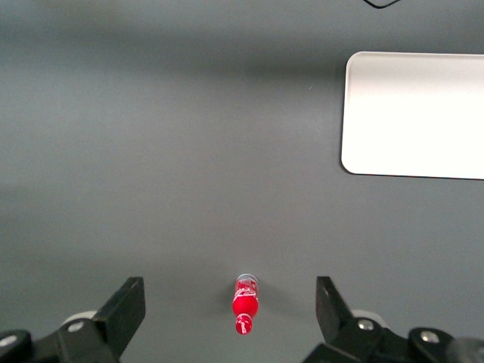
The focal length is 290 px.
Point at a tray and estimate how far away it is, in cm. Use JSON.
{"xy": [416, 113], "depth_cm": 63.1}
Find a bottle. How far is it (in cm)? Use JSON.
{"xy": [246, 303], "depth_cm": 55.9}
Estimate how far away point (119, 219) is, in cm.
67.0
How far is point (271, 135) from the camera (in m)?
0.648
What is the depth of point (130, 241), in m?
0.673
